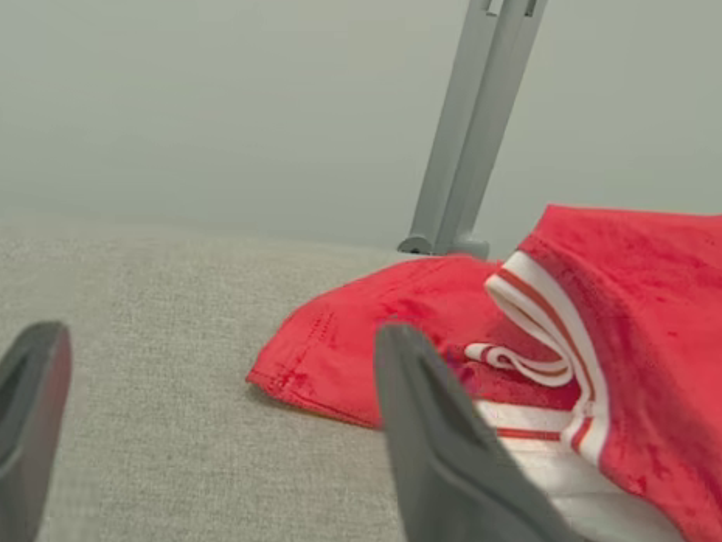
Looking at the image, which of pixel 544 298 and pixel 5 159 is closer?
pixel 544 298

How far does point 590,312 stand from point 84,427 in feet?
0.575

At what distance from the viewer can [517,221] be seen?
0.735 m

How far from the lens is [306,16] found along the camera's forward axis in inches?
24.14

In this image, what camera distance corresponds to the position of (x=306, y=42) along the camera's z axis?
623mm

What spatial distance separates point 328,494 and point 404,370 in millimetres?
171

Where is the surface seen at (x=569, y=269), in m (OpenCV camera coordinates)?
(0.064, 0.000, 0.258)

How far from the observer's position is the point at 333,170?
680 millimetres

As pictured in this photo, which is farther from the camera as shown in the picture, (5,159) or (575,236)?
(5,159)

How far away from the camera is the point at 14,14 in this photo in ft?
1.862

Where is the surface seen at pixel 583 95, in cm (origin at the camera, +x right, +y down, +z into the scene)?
(17.9, -14.5, 68.8)

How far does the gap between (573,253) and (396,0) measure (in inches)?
16.51

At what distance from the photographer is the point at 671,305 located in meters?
0.275

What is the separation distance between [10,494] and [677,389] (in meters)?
0.212

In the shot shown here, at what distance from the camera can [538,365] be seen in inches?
11.21

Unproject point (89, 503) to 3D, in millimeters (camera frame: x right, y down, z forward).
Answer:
(-87, 76, 232)

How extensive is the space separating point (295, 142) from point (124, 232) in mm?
281

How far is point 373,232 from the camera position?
0.716m

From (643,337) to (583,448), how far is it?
1.53 inches

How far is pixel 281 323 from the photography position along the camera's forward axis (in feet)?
1.158
